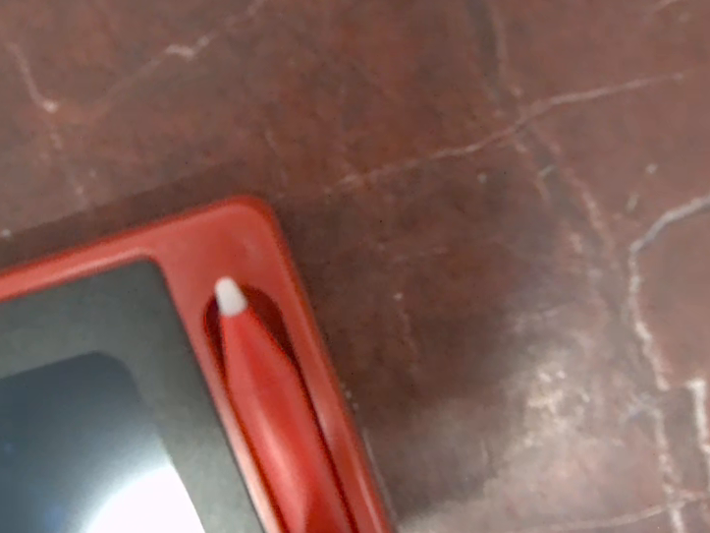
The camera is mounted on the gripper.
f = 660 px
If I drew a straight line from point <523, 25> to the red stylus near <268, 389>, how long would it be?
[A] 8.8 cm [B] 5.2 cm
B
What depth does the camera see point <651, 435> at?
[A] 9.7 cm [B] 5.1 cm [C] 18.1 cm [D] 34.1 cm
A
For this image, determine the depth of point <293, 117>.
[A] 8.0 cm [B] 4.7 cm
A
Could you check if the red stylus near <268, 389> is closer to the camera than 20 cm?
[A] No [B] Yes
B
What's the depth of point <137, 412> in this frame?
[A] 6.1 cm [B] 9.1 cm
B
Give me the depth of point <523, 25>.
[A] 7.6 cm [B] 14.5 cm [C] 27.5 cm
A
What distance separates point <487, 166> from the camera?
[A] 4.4 cm [B] 8.2 cm [C] 15.5 cm
B
please estimate depth for point <554, 238>
[A] 18.7 cm [B] 8.6 cm
B
